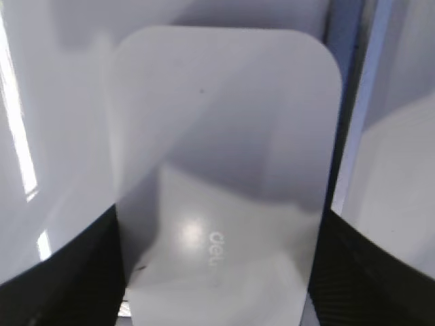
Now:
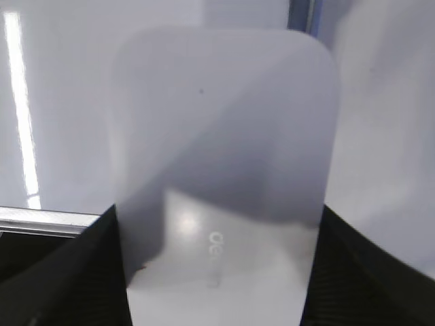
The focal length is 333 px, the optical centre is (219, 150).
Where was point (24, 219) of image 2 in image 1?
out of view
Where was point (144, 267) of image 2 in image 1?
moved
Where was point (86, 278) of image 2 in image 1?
on the gripper
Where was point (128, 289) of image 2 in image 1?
moved
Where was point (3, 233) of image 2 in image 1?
out of view
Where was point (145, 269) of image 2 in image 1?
moved
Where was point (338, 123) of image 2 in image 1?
[396, 161]
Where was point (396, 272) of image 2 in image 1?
on the gripper
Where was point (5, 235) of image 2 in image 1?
out of view
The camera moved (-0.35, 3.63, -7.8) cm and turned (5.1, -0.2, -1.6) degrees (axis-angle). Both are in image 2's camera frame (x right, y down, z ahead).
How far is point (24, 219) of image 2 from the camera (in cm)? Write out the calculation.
In image 1: out of view, so can't triangulate
Depth by eye ~ 24.1 cm
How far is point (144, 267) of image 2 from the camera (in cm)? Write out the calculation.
In image 1: it moved, so can't triangulate
Depth by eye ~ 10.5 cm
